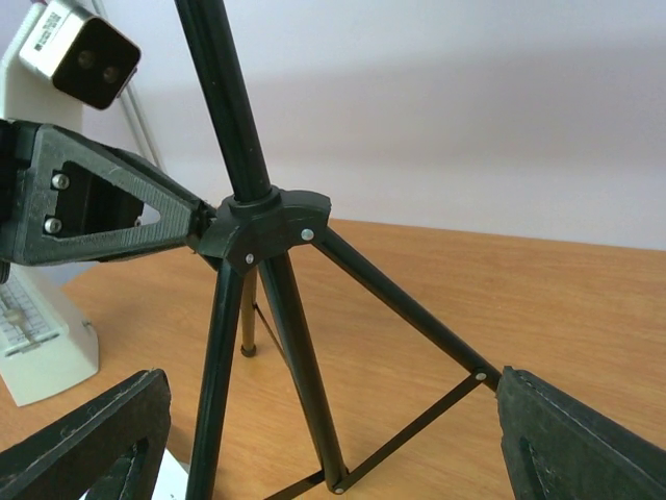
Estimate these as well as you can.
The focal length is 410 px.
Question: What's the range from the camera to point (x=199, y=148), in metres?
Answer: It's 0.85 metres away.

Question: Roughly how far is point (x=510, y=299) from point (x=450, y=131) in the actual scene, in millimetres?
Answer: ~249 millimetres

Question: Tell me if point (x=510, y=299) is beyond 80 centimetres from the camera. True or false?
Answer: False

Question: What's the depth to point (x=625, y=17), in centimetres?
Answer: I'd estimate 43 centimetres.

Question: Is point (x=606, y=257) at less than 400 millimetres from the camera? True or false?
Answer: False

